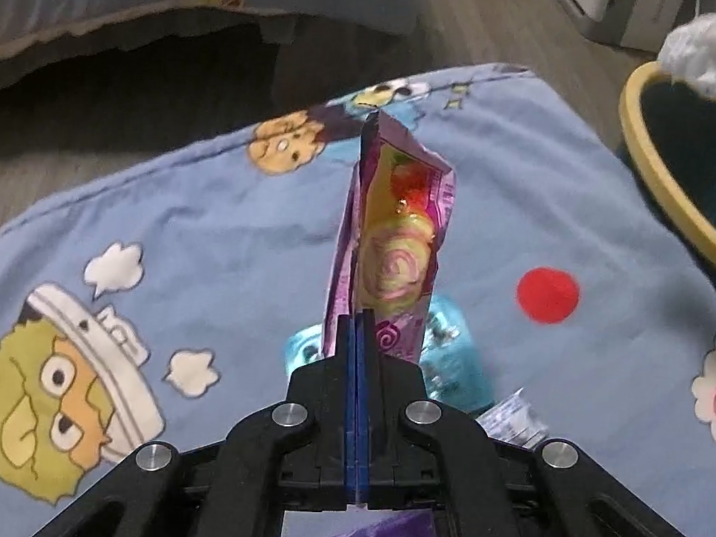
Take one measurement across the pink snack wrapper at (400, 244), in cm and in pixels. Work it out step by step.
True size ≈ 3.2 cm
Endpoints: (340, 231), (437, 252)
Size in the image = √((437 - 340)² + (252 - 231)²) = 99 px
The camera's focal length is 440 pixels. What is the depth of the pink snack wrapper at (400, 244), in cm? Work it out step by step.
Depth = focal length · true size / size in the image = 440 · 3.2 / 99 = 14.2 cm
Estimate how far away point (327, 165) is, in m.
0.293
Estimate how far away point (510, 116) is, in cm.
31.1
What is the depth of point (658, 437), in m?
0.182
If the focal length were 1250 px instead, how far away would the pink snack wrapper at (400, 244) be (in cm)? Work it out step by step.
Depth = focal length · true size / size in the image = 1250 · 3.2 / 99 = 40.4 cm
